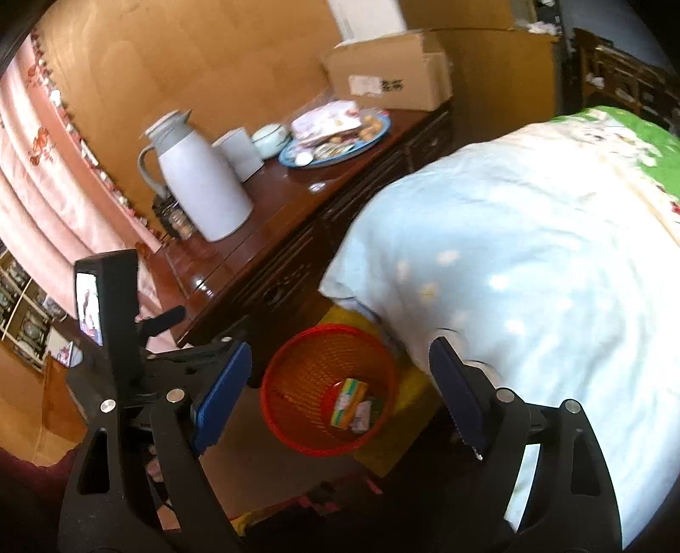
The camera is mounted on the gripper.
Tell me how much more distant the surface at [413, 57] is than the surface at [471, 271]. Answer in a sentence.
=> With the surface at [471, 271] set to zero depth, the surface at [413, 57] sits at 0.350 m.
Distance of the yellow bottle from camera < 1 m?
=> I can't tell, because I don't see any yellow bottle.
Give the pixel coordinates of the lidded bowl.
=> [270, 138]
Now find how far the surface at [350, 58] is from the surface at [152, 207]. Answer in a sentence.
=> The surface at [152, 207] and the surface at [350, 58] are 0.776 m apart.
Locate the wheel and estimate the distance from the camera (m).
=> I can't tell, because I don't see any wheel.
